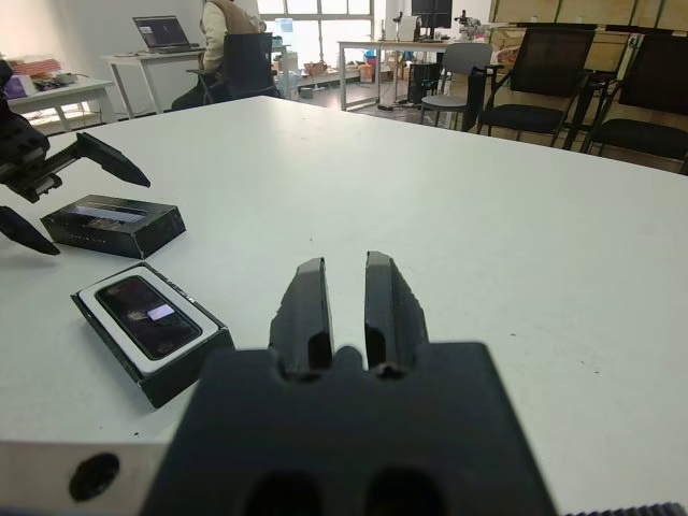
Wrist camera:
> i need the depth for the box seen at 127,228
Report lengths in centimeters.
27 cm
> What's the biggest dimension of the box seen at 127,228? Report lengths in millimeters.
122 mm
